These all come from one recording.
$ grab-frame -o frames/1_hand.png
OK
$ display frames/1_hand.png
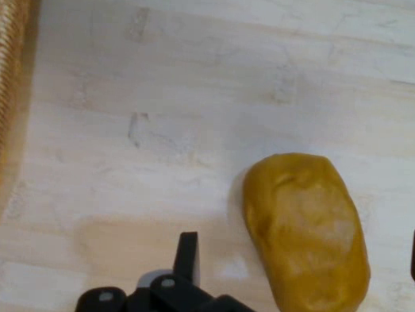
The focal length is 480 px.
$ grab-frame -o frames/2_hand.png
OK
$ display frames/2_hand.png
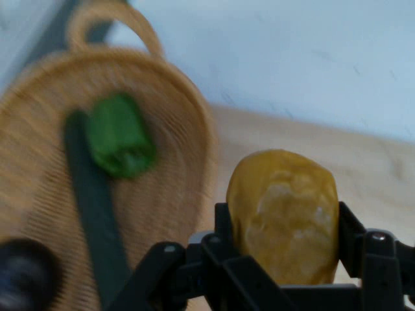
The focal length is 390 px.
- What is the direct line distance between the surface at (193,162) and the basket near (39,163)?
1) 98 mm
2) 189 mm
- 2
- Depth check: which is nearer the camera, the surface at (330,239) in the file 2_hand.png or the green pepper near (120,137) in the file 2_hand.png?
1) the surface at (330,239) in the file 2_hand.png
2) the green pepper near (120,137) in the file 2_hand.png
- 1
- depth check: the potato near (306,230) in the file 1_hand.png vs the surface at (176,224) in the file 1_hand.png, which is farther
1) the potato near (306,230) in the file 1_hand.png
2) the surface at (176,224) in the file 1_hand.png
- 2
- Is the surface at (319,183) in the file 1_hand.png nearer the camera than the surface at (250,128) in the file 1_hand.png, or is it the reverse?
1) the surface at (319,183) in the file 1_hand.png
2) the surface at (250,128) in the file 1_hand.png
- 1
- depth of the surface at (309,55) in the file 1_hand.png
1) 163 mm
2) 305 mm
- 2
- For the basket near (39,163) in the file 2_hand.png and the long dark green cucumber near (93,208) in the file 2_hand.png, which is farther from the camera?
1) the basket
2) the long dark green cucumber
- 1
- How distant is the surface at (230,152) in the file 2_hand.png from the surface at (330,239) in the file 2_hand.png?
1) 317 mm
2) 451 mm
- 1
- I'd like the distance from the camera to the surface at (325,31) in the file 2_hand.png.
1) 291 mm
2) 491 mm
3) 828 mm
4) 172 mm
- 2
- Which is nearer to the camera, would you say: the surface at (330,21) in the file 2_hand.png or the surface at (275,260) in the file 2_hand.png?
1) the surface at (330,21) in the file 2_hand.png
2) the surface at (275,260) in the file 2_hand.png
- 2
